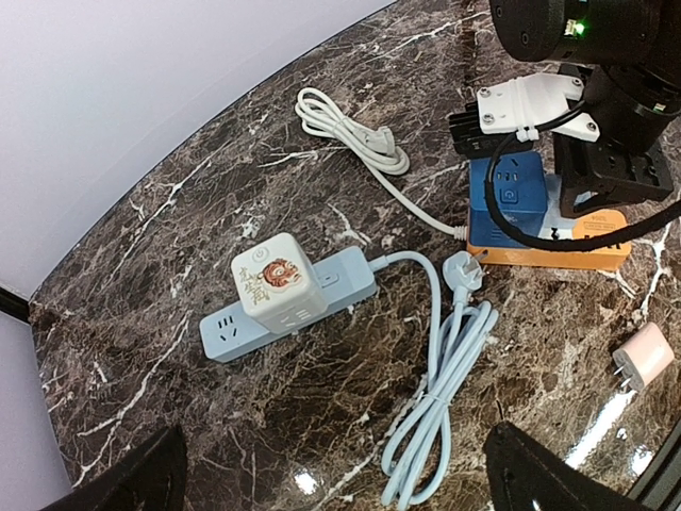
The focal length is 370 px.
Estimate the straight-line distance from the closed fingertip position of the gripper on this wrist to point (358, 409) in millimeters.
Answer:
213

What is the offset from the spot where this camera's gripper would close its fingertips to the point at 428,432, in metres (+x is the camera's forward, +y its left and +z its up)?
(0.138, -0.065, -0.069)

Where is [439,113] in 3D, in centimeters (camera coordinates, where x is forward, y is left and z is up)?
(42.0, -13.6, 17.9)

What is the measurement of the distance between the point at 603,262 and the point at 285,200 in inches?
13.43

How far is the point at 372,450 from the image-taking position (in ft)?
0.888

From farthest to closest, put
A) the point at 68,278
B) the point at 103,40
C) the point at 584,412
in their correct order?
the point at 68,278 → the point at 103,40 → the point at 584,412

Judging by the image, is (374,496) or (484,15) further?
(484,15)

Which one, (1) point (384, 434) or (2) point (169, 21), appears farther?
(2) point (169, 21)

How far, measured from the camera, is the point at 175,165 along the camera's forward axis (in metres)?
0.514

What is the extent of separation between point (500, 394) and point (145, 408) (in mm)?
356

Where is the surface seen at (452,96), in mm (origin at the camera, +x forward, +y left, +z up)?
(428, -158, 209)

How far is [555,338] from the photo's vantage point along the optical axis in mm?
269

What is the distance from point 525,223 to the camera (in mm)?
242

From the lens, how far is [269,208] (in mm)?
419

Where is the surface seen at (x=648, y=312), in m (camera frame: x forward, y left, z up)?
(0.247, -0.294, -0.051)

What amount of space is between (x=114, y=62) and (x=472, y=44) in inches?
21.18

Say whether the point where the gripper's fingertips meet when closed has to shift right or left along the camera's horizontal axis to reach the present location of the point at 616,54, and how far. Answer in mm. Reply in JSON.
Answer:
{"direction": "right", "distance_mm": 116}

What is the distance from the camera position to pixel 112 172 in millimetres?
514

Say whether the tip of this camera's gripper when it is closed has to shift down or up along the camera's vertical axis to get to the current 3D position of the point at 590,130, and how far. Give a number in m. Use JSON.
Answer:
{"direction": "up", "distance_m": 0.129}

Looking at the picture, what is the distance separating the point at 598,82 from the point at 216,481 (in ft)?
1.404

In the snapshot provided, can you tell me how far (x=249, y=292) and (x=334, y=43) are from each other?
497mm

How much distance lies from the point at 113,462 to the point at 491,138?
0.478m

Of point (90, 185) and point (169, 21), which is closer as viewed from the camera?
point (169, 21)

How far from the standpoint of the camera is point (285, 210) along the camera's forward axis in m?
0.411

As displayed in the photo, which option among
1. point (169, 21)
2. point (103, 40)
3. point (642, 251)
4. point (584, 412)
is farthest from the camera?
point (169, 21)

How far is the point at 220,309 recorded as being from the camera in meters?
0.374

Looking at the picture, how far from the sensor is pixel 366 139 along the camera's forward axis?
0.375 metres
